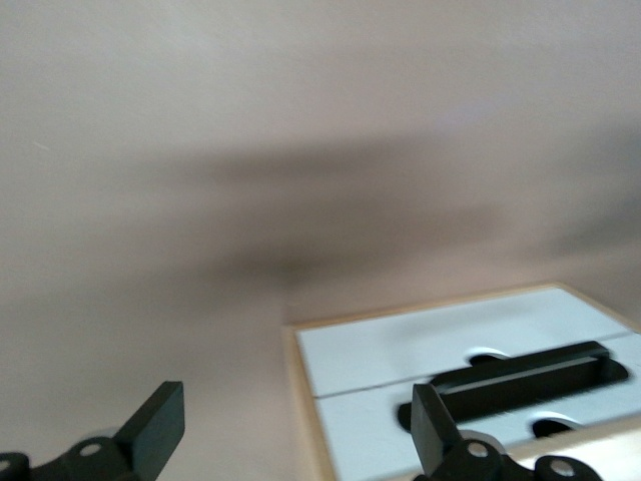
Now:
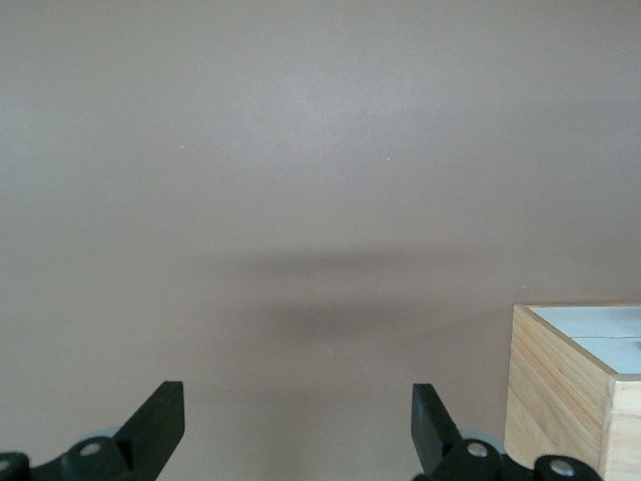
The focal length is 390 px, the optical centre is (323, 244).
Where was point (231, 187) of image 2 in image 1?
out of view
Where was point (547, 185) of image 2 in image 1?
[304, 182]
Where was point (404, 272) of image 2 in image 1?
[125, 319]
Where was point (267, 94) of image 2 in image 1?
out of view
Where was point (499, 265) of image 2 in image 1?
[258, 290]
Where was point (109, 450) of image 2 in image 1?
on the gripper
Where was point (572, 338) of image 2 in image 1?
[326, 402]
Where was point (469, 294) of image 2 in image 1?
[225, 331]
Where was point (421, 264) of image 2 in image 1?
[147, 305]
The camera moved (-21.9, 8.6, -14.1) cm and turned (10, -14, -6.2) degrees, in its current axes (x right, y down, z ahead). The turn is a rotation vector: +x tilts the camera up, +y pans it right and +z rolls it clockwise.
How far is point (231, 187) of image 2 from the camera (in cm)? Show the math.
In image 1: out of view, so can't triangulate
Estimated depth ≈ 52.0 cm
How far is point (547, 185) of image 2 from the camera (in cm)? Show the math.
In image 1: (304, 182)
Lens distortion: small
Corrected for the turn = (304, 182) rotated by (-10, 14, 6.2) degrees = (403, 254)
Disparity in x = 403 - 547 = -144 px
Pixels from centre = 403 - 323 = 80 px
Depth = (focal length × move right - pixels from centre × move ahead) / disparity = (390 × (-21.9) - 80 × (-14.1)) / (-144) = (-8541 - (-1128)) / (-144) = -7413 / (-144) = 51.5 cm
